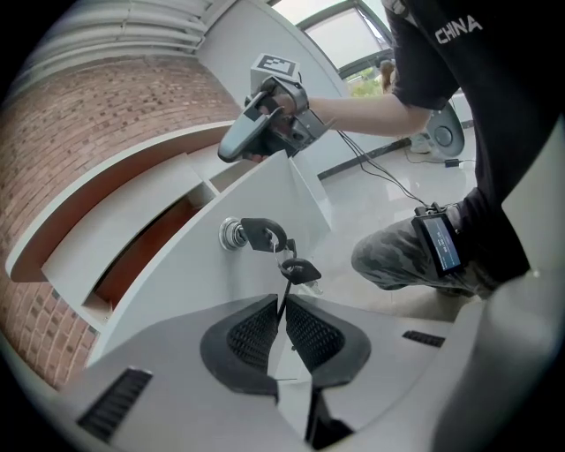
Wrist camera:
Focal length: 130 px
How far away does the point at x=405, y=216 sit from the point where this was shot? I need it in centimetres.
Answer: ~61.5 centimetres.
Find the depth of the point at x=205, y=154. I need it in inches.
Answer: ~11.9 inches.
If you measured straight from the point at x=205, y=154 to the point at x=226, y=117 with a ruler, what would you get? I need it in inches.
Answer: ~54.5 inches.
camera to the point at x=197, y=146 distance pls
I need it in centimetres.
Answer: ~25.6 centimetres.
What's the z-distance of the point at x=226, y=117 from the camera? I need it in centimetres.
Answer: ~116.1 centimetres.
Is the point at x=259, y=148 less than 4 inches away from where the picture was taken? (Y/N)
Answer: N.
